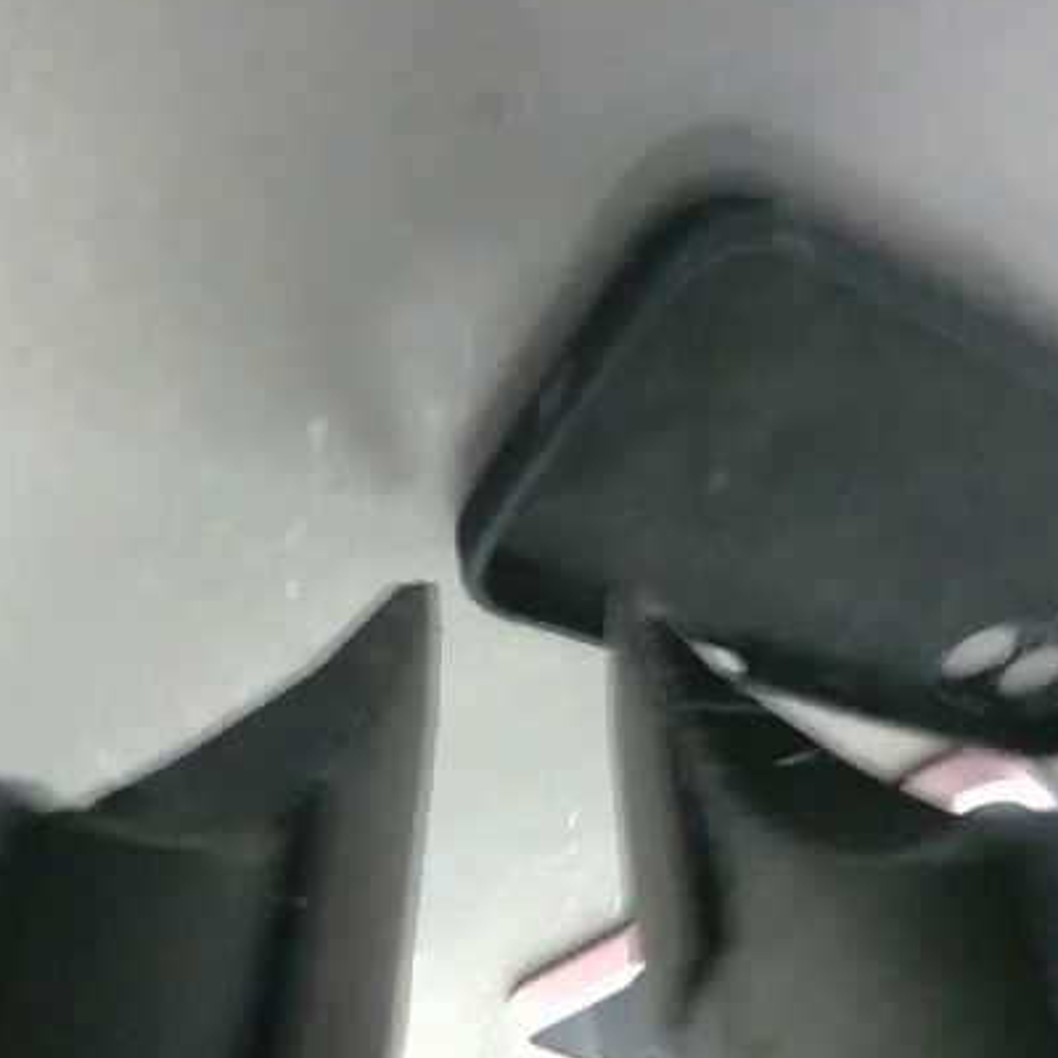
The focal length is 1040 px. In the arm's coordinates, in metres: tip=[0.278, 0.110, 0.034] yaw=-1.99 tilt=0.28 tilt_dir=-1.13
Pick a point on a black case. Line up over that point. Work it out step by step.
Black case: pixel (868, 503)
Going straight down, the gripper lands at: (497, 528)
Offset right in the image ≈ 0.065 m
Offset up in the image ≈ -0.007 m, after correcting for the viewing angle (in raw pixels, the point is above the landing spot)
Image right, in the arm's axes = (cos(yaw), sin(yaw)) = (cos(-1.99), sin(-1.99)) = (-0.407, -0.913)
Image up, in the arm's axes = (-sin(yaw), cos(yaw)) = (0.913, -0.407)
Move = offset right × image right + offset up × image up = 0.065 × (-0.407, -0.913) + (-0.007) × (0.913, -0.407) = (-0.033, -0.056) m
Goal = tip + move = (0.278, 0.110) + (-0.033, -0.056) = (0.245, 0.054) m
Distance to move = √((-0.033)² + (-0.056)²) = 0.065 m
Lined up already (within 0.02 m)? 0.065 ≥ 0.02, so no
